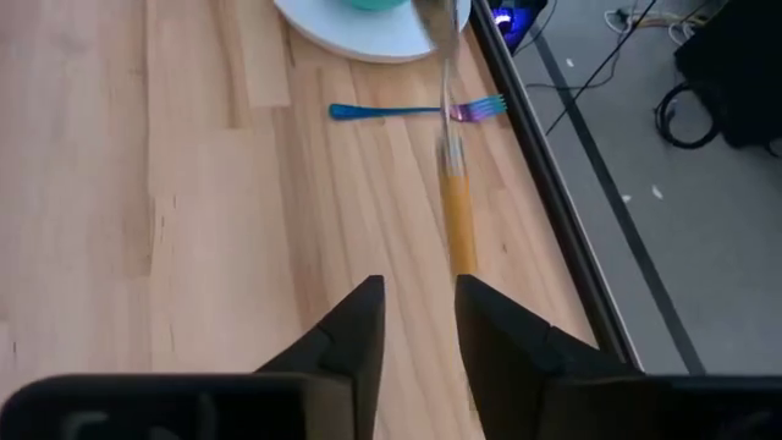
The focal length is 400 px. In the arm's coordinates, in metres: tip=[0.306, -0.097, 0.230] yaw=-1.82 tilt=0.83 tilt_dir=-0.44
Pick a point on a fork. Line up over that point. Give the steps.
Fork: pixel (471, 111)
Going straight down, the gripper lands at: (338, 371)
Gap right in the image ≈ 0.136 m
Gap up in the image ≈ 0.288 m
Image right, in the arm's axes = (cos(yaw), sin(yaw)) = (cos(-1.82), sin(-1.82)) = (-0.247, -0.969)
Image up, in the arm's axes = (-sin(yaw), cos(yaw)) = (0.969, -0.247)
Move = gap right * image right + gap up * image up = 0.136 * (-0.247, -0.969) + 0.288 * (0.969, -0.247) = (0.245, -0.203) m
New position = tip + move = (0.306, -0.097) + (0.245, -0.203) = (0.551, -0.300) m
Distance to move = sqrt(0.245^2 + (-0.203)^2) = 0.318 m
Already lined up (within 0.02 m)? 0.318 >= 0.02, so no
